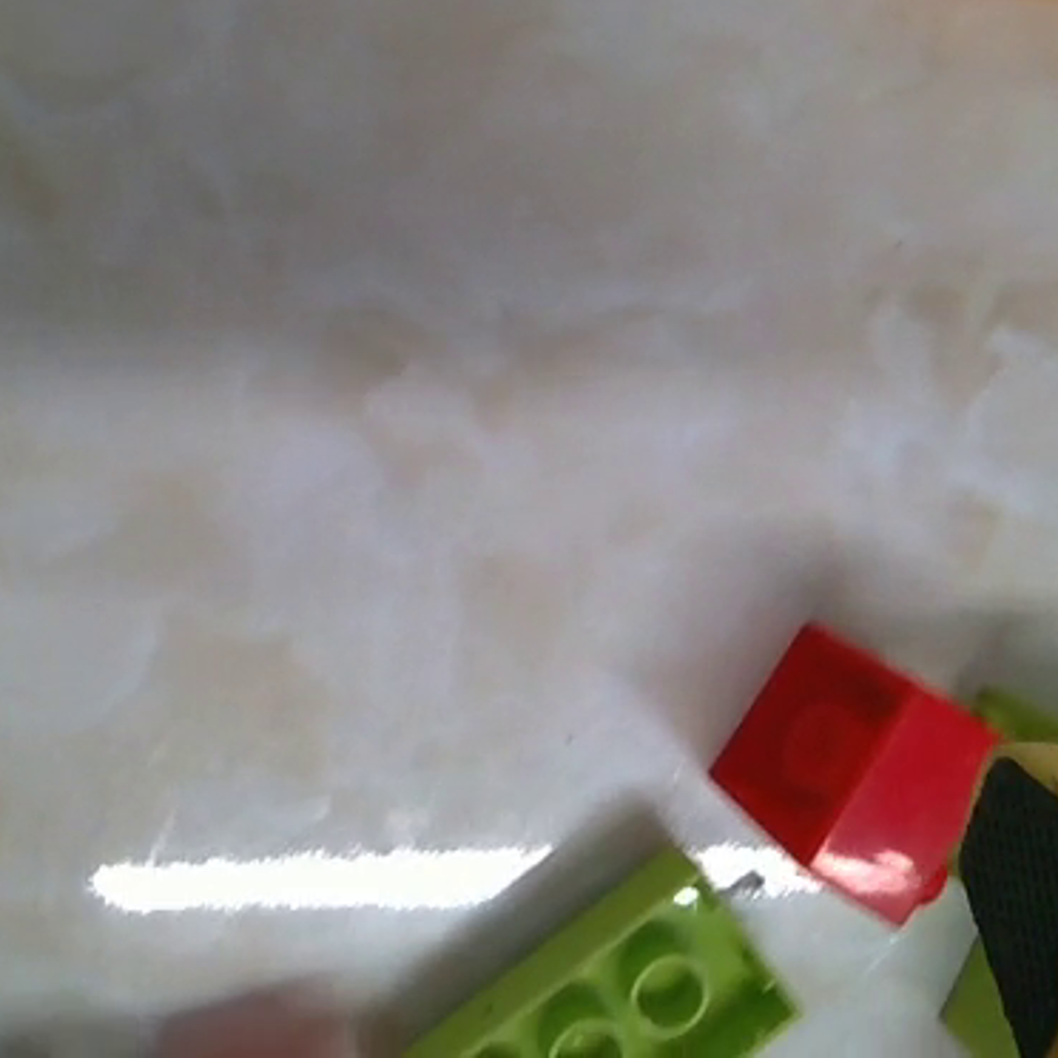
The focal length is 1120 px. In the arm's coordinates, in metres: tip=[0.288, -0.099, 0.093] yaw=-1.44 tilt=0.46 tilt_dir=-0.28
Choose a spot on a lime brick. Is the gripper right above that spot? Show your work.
Lime brick: at (624, 1002)
Spot straight below the gripper: (312, 588)
Gap right in the image ≈ 0.048 m
Gap up in the image ≈ -0.065 m
Image right, in the arm's axes = (cos(yaw), sin(yaw)) = (cos(-1.44), sin(-1.44)) = (0.130, -0.991)
Image up, in the arm's axes = (-sin(yaw), cos(yaw)) = (0.991, 0.130)
Move = gap right × image right + gap up × image up = 0.048 × (0.130, -0.991) + (-0.065) × (0.991, 0.130) = (-0.058, -0.056) m
New position = tip + move = (0.288, -0.099) + (-0.058, -0.056) = (0.230, -0.155) m
Length of the move = √((-0.058)² + (-0.056)²) = 0.081 m
Lined up (within 0.02 m)? 0.081 ≥ 0.02, so no
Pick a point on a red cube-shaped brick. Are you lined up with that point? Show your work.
Red cube-shaped brick: at (851, 769)
Spot straight below the gripper: (312, 588)
Gap right in the image ≈ 0.074 m
Gap up in the image ≈ -0.022 m
Image right, in the arm's axes = (cos(yaw), sin(yaw)) = (cos(-1.44), sin(-1.44)) = (0.130, -0.991)
Image up, in the arm's axes = (-sin(yaw), cos(yaw)) = (0.991, 0.130)
Move = gap right × image right + gap up × image up = 0.074 × (0.130, -0.991) + (-0.022) × (0.991, 0.130) = (-0.012, -0.076) m
New position = tip + move = (0.288, -0.099) + (-0.012, -0.076) = (0.276, -0.175) m
Length of the move = √((-0.012)² + (-0.076)²) = 0.077 m
Lined up (within 0.02 m)? 0.077 ≥ 0.02, so no
